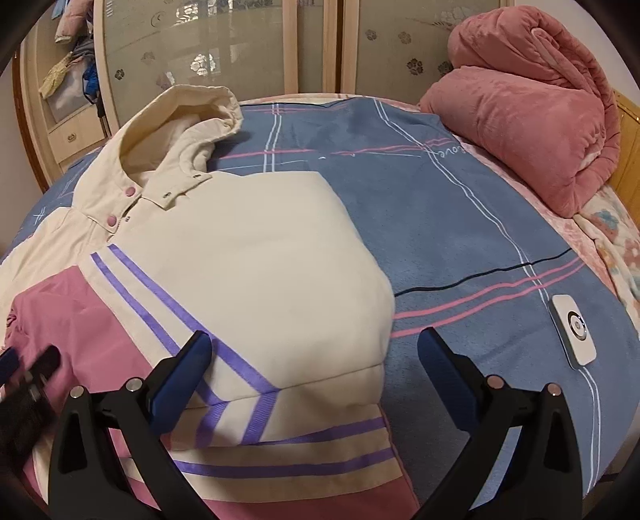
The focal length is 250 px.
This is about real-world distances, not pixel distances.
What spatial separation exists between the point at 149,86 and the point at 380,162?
0.924 m

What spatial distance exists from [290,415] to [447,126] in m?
0.778

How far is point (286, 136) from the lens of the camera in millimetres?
462

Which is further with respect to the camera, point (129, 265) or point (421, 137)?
point (421, 137)

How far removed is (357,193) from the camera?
308 millimetres

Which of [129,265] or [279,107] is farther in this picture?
[279,107]

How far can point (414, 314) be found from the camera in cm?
18.2

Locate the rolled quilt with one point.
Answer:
(528, 120)

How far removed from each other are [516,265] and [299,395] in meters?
0.272

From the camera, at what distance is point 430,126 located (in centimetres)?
48.3

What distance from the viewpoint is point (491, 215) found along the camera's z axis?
27.9 centimetres

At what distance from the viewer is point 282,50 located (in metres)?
0.632

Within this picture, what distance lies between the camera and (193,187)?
0.866 feet

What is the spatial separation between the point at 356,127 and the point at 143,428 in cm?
57.1

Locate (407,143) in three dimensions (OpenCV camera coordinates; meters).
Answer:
(0.184, -0.237, 0.440)

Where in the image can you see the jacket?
(248, 272)

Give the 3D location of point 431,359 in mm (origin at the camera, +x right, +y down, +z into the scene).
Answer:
(52, 45, 97)

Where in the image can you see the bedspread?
[460,224]

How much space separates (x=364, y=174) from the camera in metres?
0.344

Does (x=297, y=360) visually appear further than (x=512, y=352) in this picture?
No
